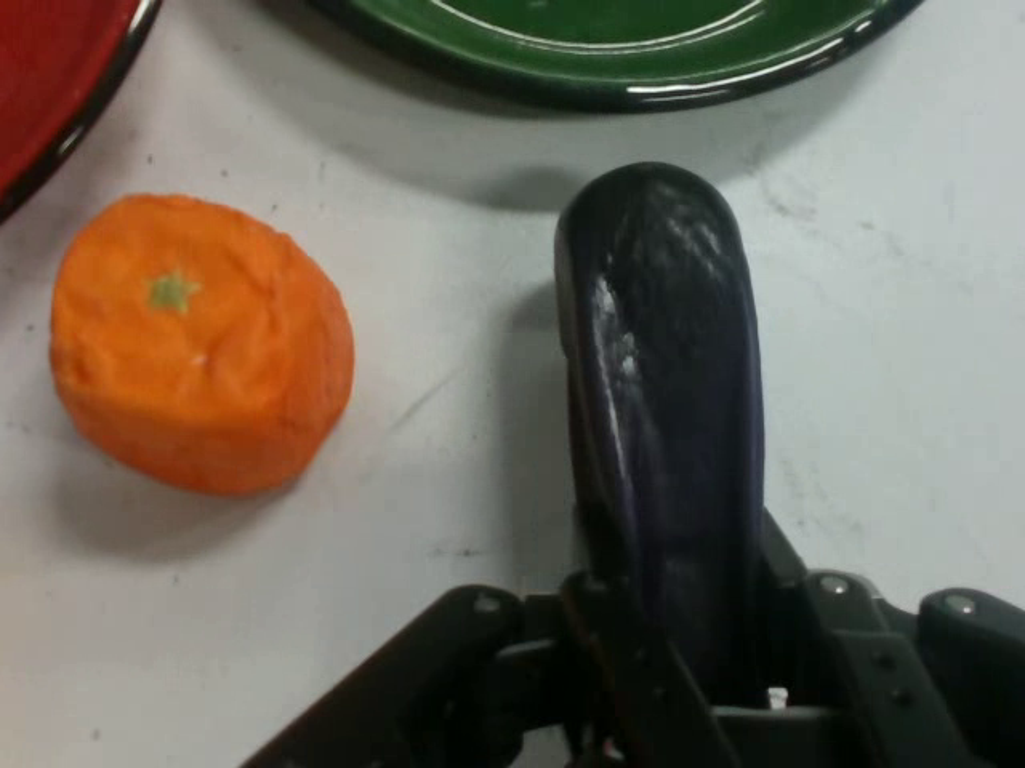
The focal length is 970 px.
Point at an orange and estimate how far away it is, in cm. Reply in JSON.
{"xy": [200, 340], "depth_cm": 18.2}
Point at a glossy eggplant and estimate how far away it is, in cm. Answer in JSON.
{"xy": [663, 384], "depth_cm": 16.7}
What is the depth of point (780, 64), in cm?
24.2
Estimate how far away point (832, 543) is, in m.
0.240
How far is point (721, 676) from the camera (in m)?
0.154
